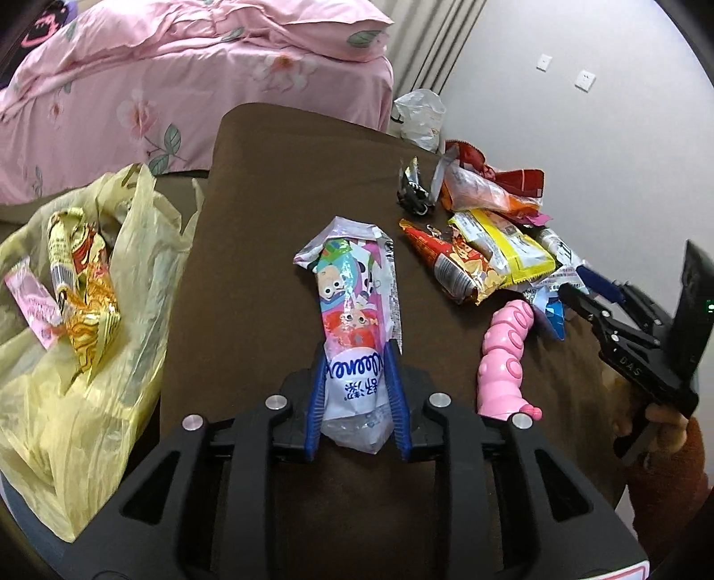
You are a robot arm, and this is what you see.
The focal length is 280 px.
1. Find the depth of pixel <306, 511>.
8.6cm
2. Can you estimate how far the cartoon wrapper at <353, 321> is from pixel <306, 511>?
8.9cm
3. Which lies at the greater depth: pixel <371, 240> or the cartoon wrapper at <353, 321>?
Pixel <371, 240>
